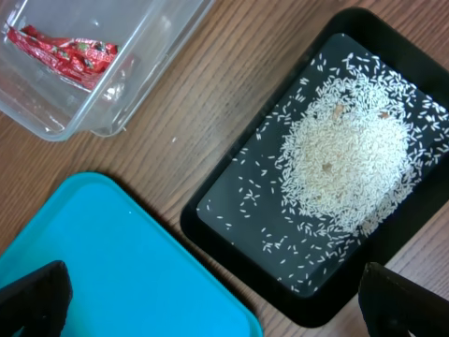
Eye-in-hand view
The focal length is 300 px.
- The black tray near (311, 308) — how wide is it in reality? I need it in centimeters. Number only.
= 19.7
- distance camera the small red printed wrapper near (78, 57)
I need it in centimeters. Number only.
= 31.9
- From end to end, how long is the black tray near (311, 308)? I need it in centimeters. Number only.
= 28.6
